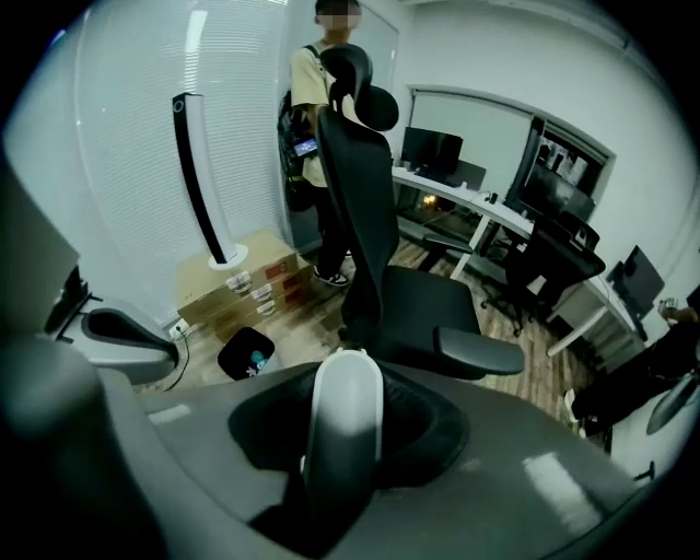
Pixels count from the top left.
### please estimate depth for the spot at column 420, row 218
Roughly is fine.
238 cm

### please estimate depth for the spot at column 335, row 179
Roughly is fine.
20 cm

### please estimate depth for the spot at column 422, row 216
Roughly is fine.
247 cm

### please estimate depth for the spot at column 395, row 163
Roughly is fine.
160 cm

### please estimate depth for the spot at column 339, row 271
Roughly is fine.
143 cm

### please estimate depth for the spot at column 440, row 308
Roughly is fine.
63 cm

